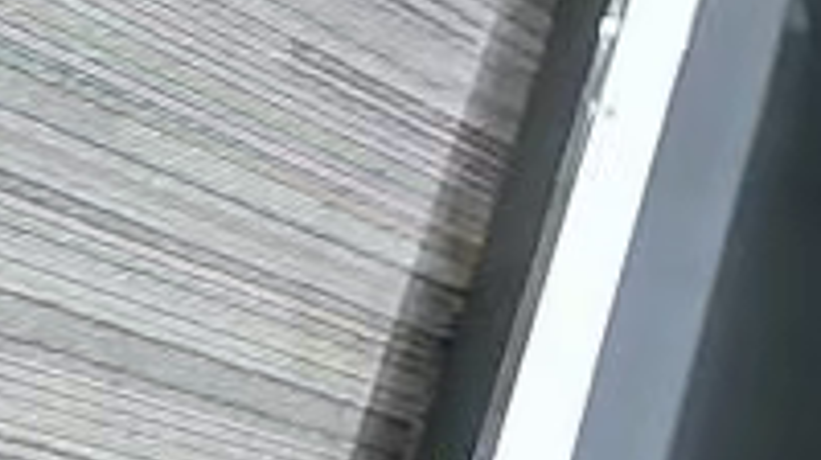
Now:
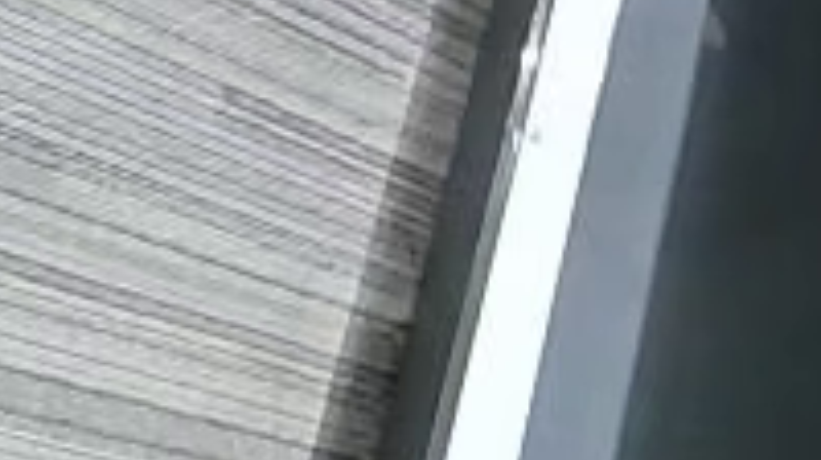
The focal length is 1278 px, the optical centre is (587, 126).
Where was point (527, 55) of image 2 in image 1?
[606, 25]
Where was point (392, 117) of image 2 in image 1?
[460, 81]
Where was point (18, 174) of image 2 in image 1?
[88, 120]
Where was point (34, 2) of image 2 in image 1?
out of view
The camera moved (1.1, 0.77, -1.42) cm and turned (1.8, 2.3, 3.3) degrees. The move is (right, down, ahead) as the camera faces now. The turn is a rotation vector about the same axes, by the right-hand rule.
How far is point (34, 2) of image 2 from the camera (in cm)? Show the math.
In image 1: out of view, so can't triangulate
Depth ≈ 66.3 cm
